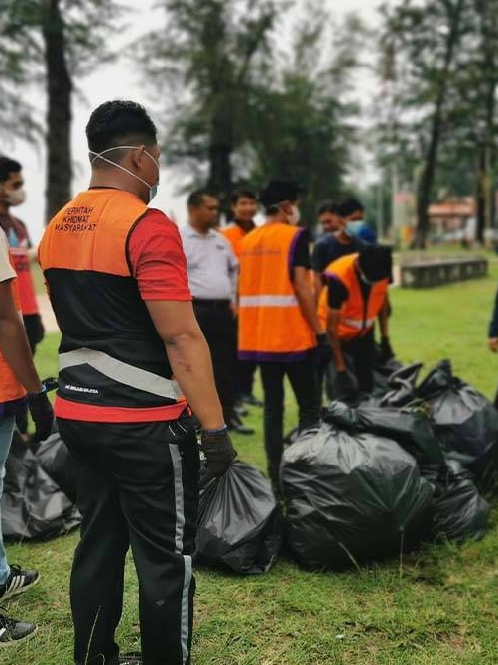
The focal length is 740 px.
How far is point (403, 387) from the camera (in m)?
4.137
